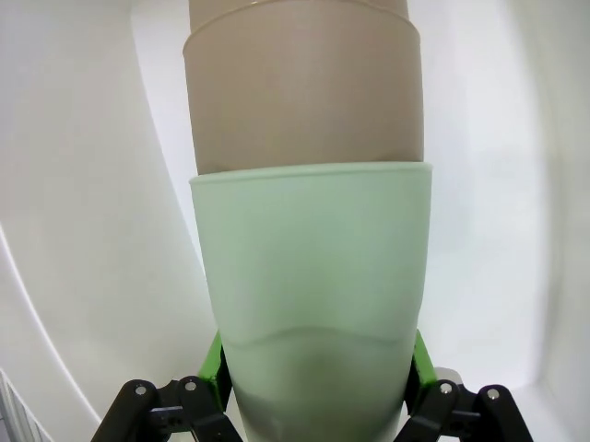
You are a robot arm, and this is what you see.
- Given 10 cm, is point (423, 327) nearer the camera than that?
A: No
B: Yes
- A
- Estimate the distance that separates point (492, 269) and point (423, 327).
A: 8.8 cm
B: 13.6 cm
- A
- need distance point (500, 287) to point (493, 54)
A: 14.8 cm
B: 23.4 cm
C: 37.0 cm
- B
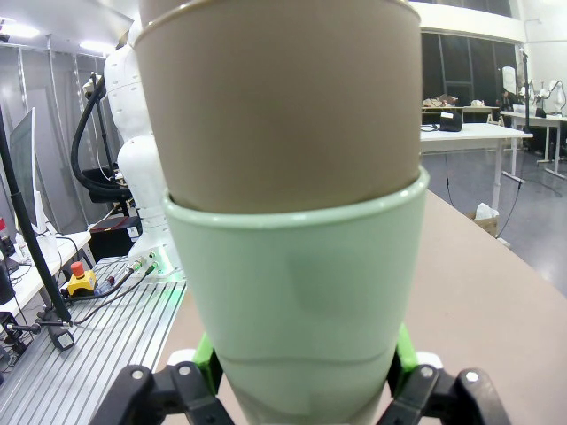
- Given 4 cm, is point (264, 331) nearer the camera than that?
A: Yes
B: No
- B
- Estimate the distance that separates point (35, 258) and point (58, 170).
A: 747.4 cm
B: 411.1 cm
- B
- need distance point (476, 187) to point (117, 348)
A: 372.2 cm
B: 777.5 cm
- A
